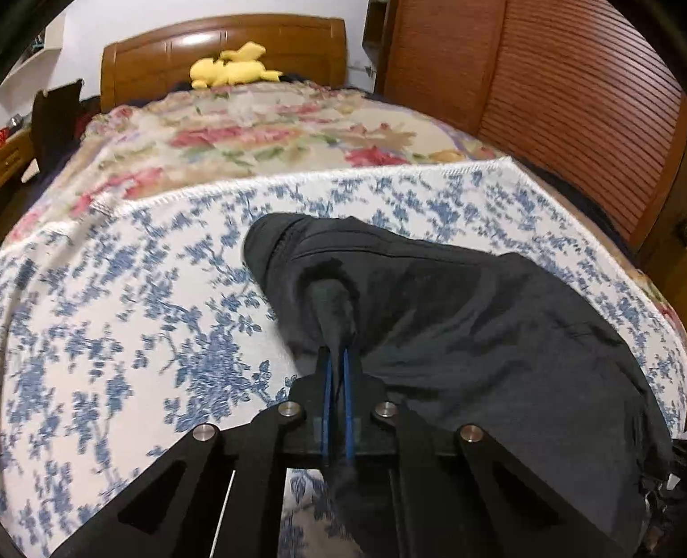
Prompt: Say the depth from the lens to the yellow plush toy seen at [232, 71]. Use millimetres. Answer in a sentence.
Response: The yellow plush toy seen at [232, 71] sits about 940 mm away.

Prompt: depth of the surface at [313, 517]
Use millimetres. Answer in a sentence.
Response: It's 117 mm away.

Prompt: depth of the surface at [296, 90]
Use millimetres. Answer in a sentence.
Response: It's about 1013 mm away.

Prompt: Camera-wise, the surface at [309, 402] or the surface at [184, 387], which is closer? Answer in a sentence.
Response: The nearer one is the surface at [309, 402].

